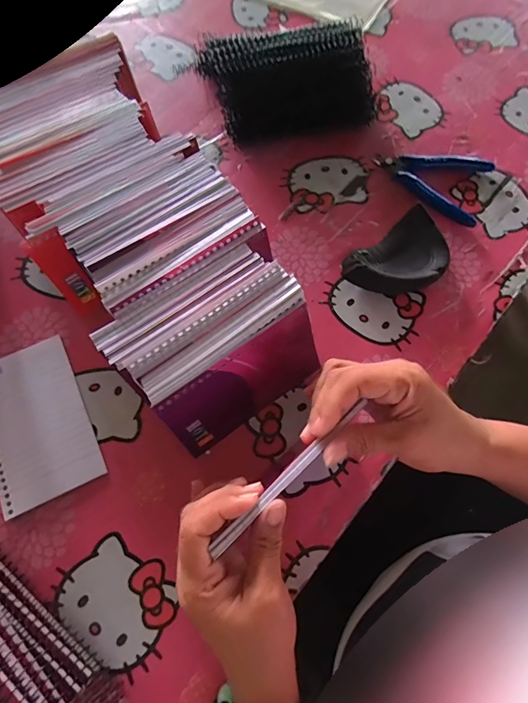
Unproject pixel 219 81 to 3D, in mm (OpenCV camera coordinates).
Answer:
(-47, -287, 411)

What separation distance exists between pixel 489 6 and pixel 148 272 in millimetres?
606

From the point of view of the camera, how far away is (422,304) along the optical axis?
1.187 feet

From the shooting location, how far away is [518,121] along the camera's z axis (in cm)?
43.5

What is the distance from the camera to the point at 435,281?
0.365 m

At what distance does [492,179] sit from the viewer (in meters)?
0.409

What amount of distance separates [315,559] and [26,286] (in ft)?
1.141

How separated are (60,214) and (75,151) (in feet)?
0.215

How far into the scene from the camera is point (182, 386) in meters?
0.260

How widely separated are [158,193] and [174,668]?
13.81 inches

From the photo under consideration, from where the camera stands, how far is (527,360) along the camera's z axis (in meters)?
1.195

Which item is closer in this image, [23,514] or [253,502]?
[253,502]

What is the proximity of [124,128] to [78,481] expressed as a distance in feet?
0.974

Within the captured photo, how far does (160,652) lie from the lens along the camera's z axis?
0.269 m

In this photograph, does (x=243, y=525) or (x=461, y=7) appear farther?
(x=461, y=7)

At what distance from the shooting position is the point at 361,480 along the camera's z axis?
12.20 inches

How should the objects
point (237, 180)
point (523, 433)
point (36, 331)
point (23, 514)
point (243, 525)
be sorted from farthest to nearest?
point (237, 180)
point (36, 331)
point (23, 514)
point (523, 433)
point (243, 525)

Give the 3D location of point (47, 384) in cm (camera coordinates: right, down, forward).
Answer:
(-18.5, 2.9, 32.9)

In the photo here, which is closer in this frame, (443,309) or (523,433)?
(523,433)

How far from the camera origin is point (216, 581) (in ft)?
0.717

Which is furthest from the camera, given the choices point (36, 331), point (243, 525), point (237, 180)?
point (237, 180)

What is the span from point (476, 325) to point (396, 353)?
82 millimetres

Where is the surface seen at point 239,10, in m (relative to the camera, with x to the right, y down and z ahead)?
(-0.032, -0.446, 0.504)
